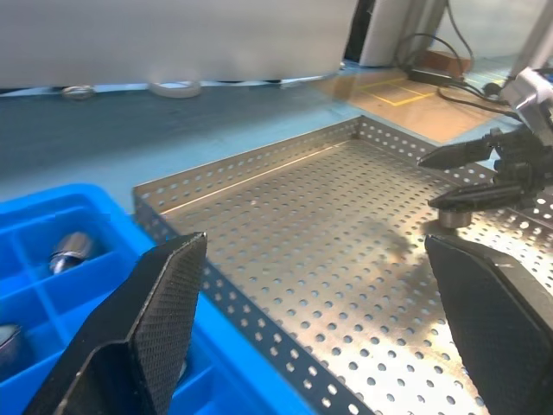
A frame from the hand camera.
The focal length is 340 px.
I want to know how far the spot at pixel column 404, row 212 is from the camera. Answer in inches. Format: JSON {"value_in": 16.1}
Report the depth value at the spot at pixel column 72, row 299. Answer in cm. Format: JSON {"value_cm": 22.2}
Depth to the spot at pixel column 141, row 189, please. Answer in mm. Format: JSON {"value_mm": 318}
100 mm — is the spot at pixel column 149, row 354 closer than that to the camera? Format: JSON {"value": true}
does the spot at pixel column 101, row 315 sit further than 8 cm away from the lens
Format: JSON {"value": false}
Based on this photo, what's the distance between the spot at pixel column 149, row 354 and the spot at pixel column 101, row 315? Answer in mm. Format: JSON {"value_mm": 12}
